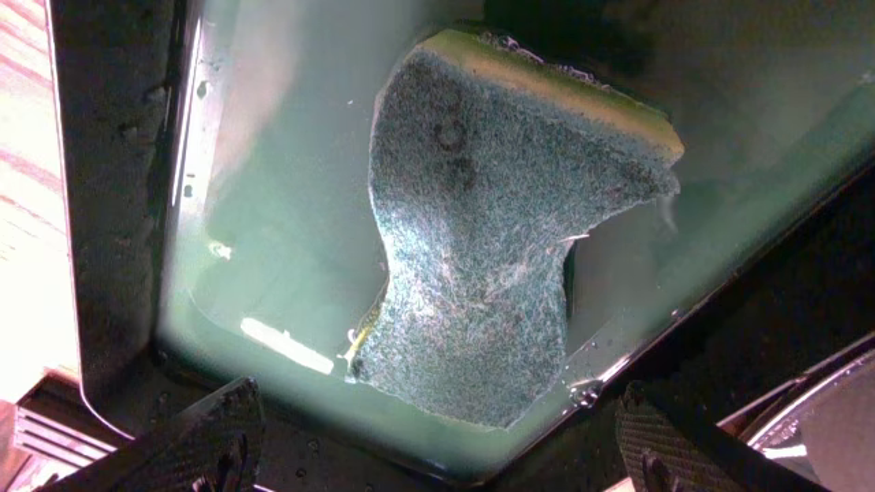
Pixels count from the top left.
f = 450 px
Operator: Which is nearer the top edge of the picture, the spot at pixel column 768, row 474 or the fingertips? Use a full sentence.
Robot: The fingertips are closer to the top edge than the spot at pixel column 768, row 474.
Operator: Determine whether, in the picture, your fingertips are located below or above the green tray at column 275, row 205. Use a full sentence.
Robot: The fingertips appear below the green tray at column 275, row 205 in the picture.
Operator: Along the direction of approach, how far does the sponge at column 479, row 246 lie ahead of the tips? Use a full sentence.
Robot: Counting only the direction the gripper points, the sponge at column 479, row 246 is ahead of the jaw tips by 2.5 cm.
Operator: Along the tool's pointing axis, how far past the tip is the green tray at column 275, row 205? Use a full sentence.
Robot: Along where the gripper points, the separation between its tips and the green tray at column 275, row 205 is 7.0 cm.
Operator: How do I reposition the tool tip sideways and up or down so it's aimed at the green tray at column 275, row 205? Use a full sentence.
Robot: The sideways and vertical offset from the gripper's axis to the green tray at column 275, row 205 is 5.5 cm to the left and 1.9 cm up.
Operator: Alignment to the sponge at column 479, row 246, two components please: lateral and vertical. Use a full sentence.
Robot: Getting the TCP in line with the sponge at column 479, row 246 takes 1.0 cm to the right and 2.6 cm up.
